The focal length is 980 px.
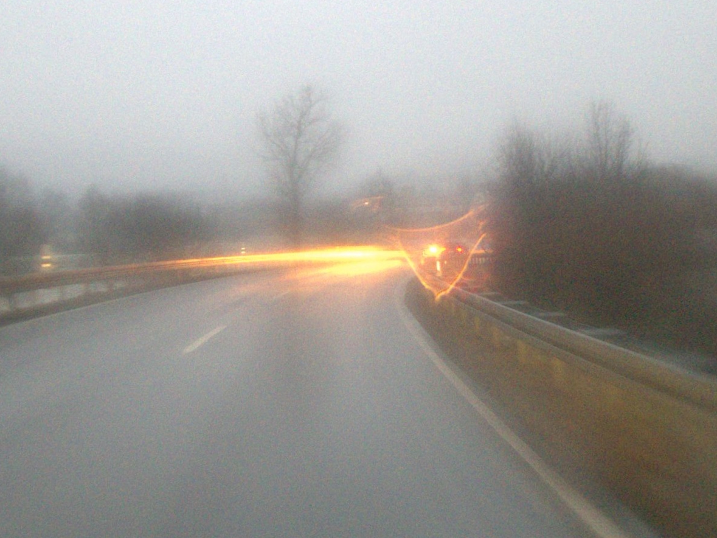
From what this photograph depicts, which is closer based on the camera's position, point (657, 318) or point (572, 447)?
point (572, 447)

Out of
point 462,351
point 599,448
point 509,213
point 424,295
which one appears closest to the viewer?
point 599,448

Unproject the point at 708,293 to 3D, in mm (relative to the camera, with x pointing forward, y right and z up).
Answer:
(21252, 7364, -471)

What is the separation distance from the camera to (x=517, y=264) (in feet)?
103

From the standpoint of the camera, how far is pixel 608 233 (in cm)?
2668

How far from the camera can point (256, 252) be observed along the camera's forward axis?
4414cm

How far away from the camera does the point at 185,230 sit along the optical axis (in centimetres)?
6110

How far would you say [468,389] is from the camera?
10535 mm

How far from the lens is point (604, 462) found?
7.32m

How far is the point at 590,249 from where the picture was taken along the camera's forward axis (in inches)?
936

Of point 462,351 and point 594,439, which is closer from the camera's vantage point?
point 594,439

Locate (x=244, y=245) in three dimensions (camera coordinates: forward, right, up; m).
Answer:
(44.05, -5.15, 1.01)

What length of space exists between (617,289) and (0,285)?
1448 centimetres

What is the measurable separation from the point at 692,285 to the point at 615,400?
13.4 meters

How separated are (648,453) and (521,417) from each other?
1.48 meters

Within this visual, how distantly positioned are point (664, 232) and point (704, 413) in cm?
1856

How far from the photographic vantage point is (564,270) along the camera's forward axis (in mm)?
24926

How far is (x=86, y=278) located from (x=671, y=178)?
14.1 m

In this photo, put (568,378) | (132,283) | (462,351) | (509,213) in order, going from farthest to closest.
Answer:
1. (509,213)
2. (132,283)
3. (462,351)
4. (568,378)

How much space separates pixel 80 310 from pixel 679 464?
48.5 feet

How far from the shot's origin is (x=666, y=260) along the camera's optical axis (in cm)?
2306

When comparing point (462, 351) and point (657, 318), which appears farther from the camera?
point (657, 318)

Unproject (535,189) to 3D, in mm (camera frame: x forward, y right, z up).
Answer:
(31122, 5540, 2384)
